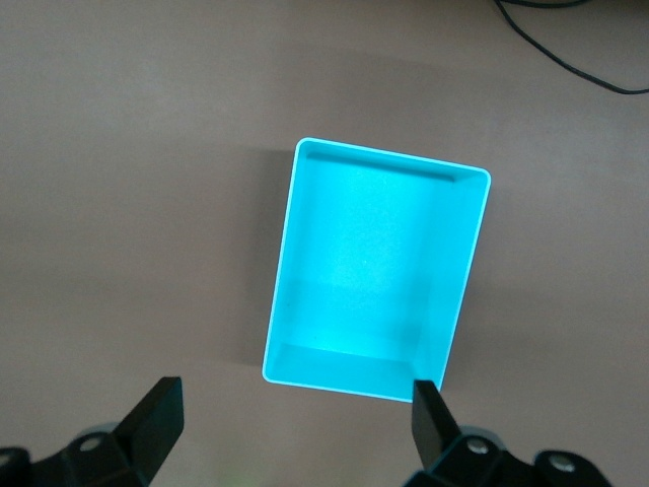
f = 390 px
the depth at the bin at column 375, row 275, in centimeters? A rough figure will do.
~59 centimeters
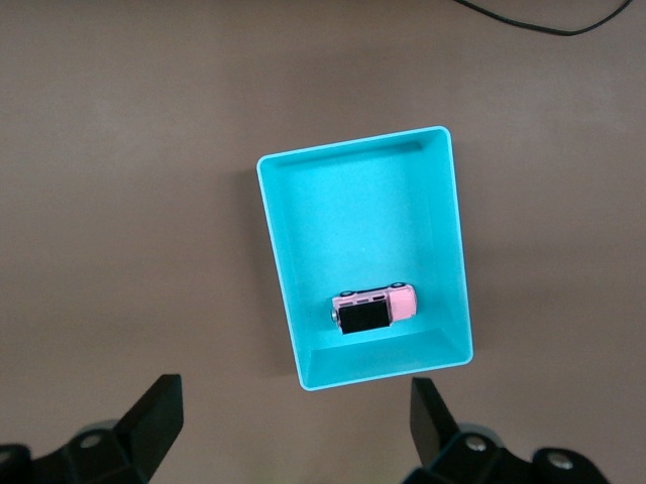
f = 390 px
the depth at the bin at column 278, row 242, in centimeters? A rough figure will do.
~51 centimeters
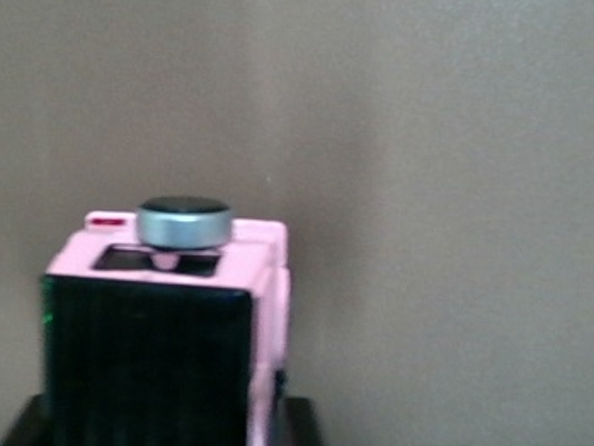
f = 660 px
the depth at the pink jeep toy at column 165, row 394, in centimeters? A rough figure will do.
~13 centimeters
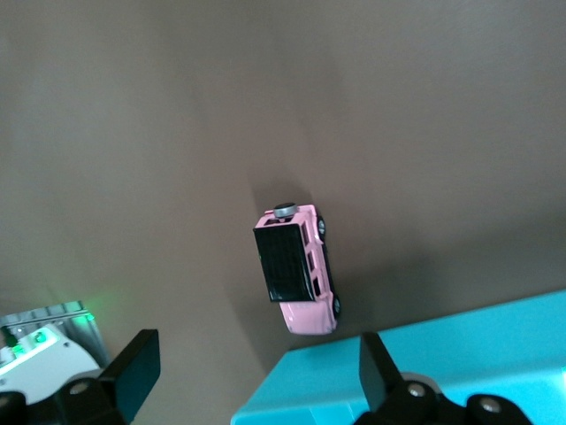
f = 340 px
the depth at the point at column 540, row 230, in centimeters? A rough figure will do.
~26 centimeters
